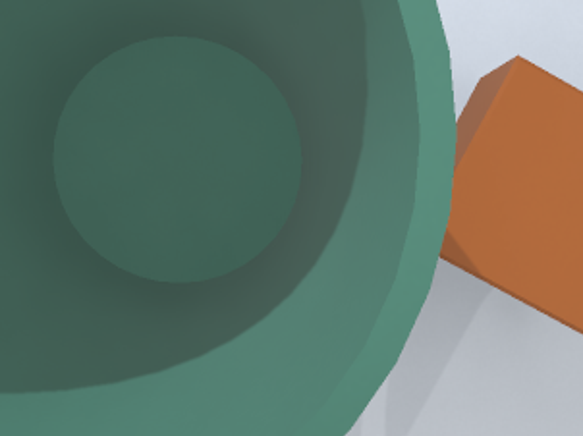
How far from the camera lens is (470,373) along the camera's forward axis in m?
0.174

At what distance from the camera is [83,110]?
170 mm

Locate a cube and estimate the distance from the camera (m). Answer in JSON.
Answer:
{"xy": [556, 195], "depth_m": 0.138}

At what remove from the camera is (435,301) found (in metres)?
0.174

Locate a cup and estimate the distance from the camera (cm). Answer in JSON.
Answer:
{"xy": [74, 166], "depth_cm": 17.1}

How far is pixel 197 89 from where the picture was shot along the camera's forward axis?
0.169 metres

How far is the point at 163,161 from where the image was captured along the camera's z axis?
0.170m
